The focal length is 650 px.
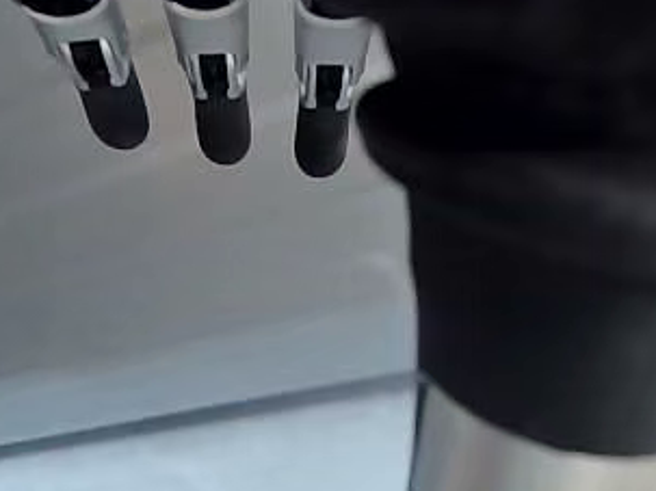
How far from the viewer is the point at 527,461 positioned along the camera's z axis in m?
0.064

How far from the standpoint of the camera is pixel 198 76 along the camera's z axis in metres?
0.140

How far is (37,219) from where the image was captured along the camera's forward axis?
23.2 centimetres

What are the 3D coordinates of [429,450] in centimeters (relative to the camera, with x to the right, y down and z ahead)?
(1.2, 2.5, 7.7)

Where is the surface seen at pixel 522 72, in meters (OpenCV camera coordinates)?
(0.013, -0.012, 0.046)

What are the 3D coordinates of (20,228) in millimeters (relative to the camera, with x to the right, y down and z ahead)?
(-114, -6, 235)

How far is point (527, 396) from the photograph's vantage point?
6.1 cm

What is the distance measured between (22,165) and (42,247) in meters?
0.053

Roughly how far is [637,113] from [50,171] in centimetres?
19.7

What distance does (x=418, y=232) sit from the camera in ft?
0.206

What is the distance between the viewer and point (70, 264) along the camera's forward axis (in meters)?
0.258

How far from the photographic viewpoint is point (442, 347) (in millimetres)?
67

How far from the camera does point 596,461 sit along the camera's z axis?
62mm

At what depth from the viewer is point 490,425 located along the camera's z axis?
2.57 inches
